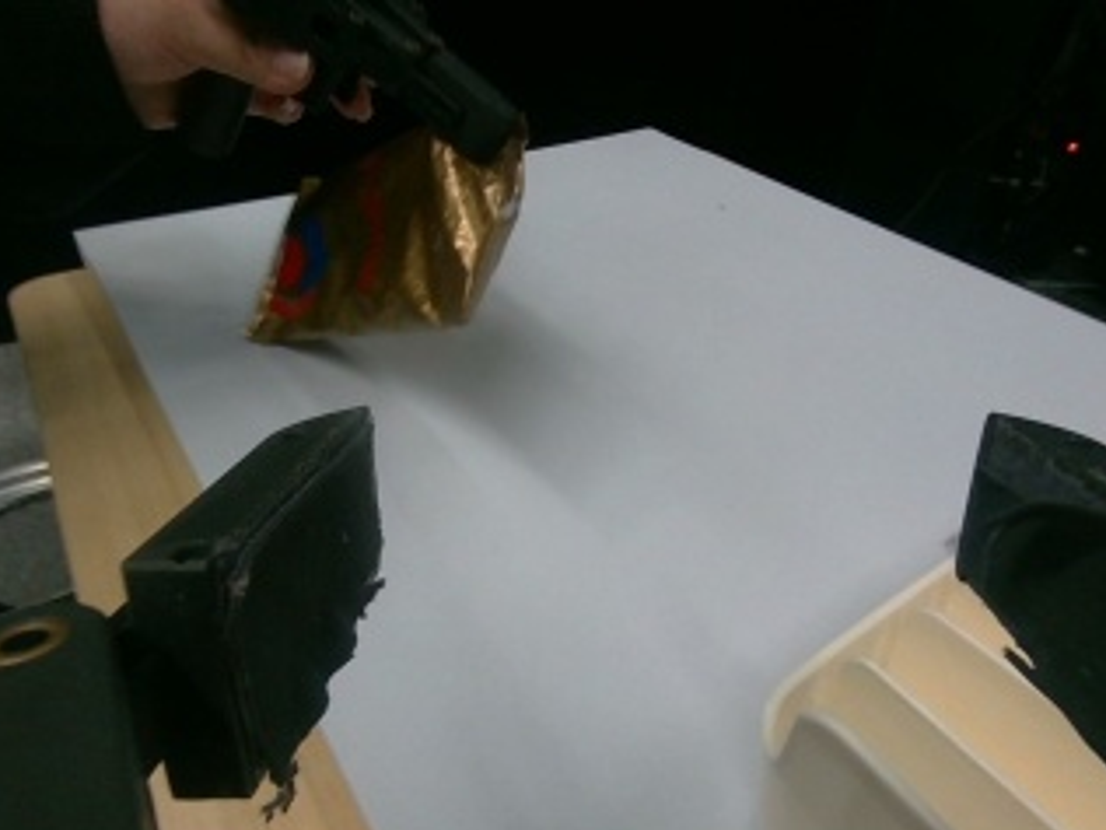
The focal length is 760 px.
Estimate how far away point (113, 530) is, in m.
0.324
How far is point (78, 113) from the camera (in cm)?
31.1
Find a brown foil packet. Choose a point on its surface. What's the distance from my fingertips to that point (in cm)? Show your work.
Where the fingertips would meet: at (653, 463), depth ≈ 11.2 cm
Brown foil packet: at (400, 222), depth ≈ 34.1 cm
Forward = object depth − fingertip depth = 34.1 − 11.2 = 22.9 cm
Right of the fingertips ≈ -9.5 cm
Down from the fingertips ≈ -9.5 cm
Total distance = √(forward² + right² + down²) = √(22.9² + (-9.5)² + (-9.5)²) = 26.6 cm
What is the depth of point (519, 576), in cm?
29.3
